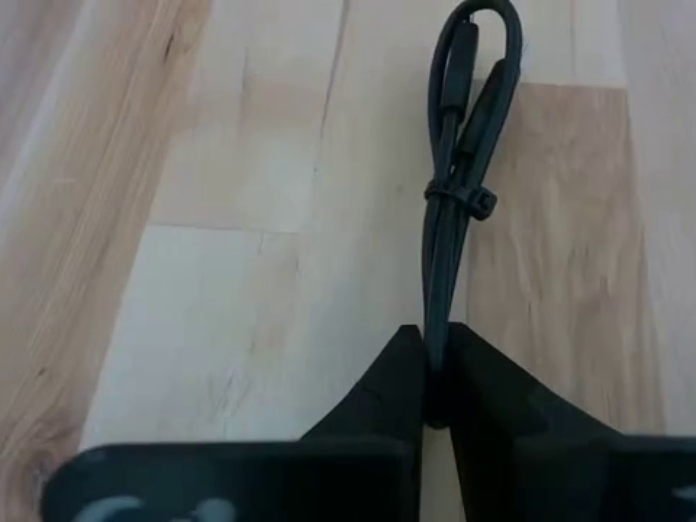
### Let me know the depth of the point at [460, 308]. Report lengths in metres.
about 0.115 m

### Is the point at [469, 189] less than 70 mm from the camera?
no

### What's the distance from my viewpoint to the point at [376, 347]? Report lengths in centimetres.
about 11.4 cm

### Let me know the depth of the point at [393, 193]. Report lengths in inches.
about 5.1 in

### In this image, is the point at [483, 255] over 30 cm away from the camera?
no

